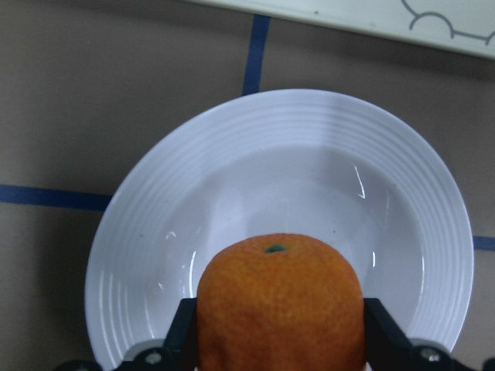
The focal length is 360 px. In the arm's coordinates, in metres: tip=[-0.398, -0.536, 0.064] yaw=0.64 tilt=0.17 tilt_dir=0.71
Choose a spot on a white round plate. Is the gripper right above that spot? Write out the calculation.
White round plate: pixel (319, 164)
Where the gripper would land: (277, 315)
Offset right in the image ≈ 0.037 m
Offset up in the image ≈ 0.065 m
Image right, in the arm's axes = (cos(yaw), sin(yaw)) = (cos(0.64), sin(0.64)) = (0.802, 0.597)
Image up, in the arm's axes = (-sin(yaw), cos(yaw)) = (-0.597, 0.802)
Move = offset right × image right + offset up × image up = 0.037 × (0.802, 0.597) + 0.065 × (-0.597, 0.802) = (-0.009, 0.074) m
Target = tip + move = (-0.398, -0.536) + (-0.009, 0.074) = (-0.407, -0.462) m
Length of the move = √((-0.009)² + 0.074²) = 0.075 m
Lined up (within 0.02 m)? 0.075 ≥ 0.02, so no
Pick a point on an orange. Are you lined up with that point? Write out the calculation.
Orange: pixel (281, 304)
Where the gripper would land: (277, 315)
Offset right in the image ≈ -0.005 m
Offset up in the image ≈ 0.018 m
Image right, in the arm's axes = (cos(yaw), sin(yaw)) = (cos(0.64), sin(0.64)) = (0.802, 0.597)
Image up, in the arm's axes = (-sin(yaw), cos(yaw)) = (-0.597, 0.802)
Move = offset right × image right + offset up × image up = -0.005 × (0.802, 0.597) + 0.018 × (-0.597, 0.802) = (-0.015, 0.011) m
Target = tip + move = (-0.398, -0.536) + (-0.015, 0.011) = (-0.413, -0.525) m
Length of the move = √((-0.015)² + 0.011²) = 0.019 m
Lined up (within 0.02 m)? 0.019 < 0.02, so yes
